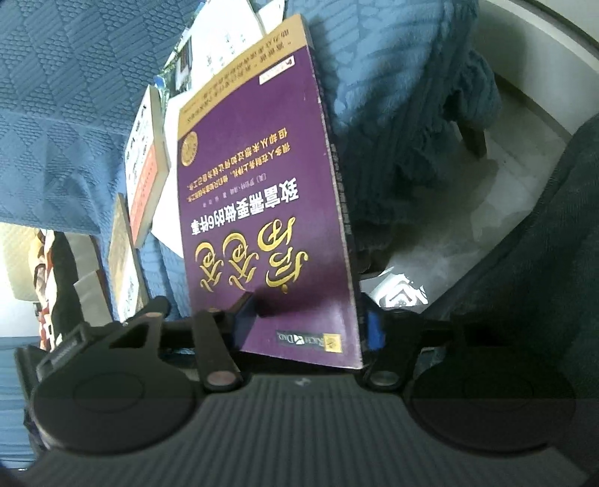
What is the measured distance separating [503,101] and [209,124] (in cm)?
52.7

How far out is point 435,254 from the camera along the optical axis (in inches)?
21.40

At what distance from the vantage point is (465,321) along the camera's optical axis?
7.6cm

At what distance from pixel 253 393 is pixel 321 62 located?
6.39 inches

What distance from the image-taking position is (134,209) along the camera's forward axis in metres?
0.317

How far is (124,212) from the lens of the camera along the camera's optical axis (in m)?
0.384

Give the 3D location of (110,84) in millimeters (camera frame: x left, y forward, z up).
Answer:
(303, 307, 233)

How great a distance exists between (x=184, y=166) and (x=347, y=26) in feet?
0.507

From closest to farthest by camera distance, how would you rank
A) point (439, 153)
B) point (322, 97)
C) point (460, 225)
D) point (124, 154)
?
point (322, 97) < point (439, 153) < point (124, 154) < point (460, 225)

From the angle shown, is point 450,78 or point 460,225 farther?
point 460,225

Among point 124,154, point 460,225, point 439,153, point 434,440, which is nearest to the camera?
point 434,440

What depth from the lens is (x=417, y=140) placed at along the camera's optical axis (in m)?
0.199

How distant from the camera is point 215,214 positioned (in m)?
0.168

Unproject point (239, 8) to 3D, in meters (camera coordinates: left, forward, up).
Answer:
(0.065, 0.203, 0.224)

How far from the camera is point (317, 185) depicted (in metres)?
0.126

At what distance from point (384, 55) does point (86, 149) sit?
0.544 metres

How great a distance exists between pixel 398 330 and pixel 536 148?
22.13 inches

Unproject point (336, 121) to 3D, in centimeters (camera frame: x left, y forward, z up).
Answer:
(-1.7, 13.9, 6.0)

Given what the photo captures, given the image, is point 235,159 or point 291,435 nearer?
point 291,435

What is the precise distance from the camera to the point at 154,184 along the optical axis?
26.4cm

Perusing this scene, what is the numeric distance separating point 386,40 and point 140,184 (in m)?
0.309

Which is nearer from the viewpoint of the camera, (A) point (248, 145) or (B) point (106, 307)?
(A) point (248, 145)

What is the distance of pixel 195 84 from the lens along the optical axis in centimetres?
24.1
